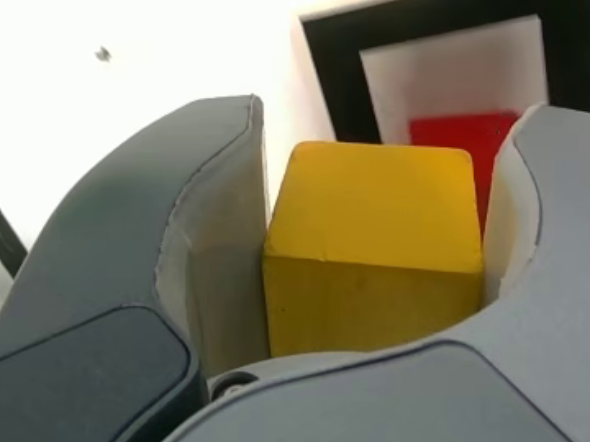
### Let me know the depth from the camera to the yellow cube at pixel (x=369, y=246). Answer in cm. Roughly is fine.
12

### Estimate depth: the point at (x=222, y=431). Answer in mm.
60

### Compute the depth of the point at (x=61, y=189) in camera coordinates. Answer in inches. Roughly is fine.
11

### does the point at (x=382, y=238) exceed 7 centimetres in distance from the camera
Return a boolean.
True

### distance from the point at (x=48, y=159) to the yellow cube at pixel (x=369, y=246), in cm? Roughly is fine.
21

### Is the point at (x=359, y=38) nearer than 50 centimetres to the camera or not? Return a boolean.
True

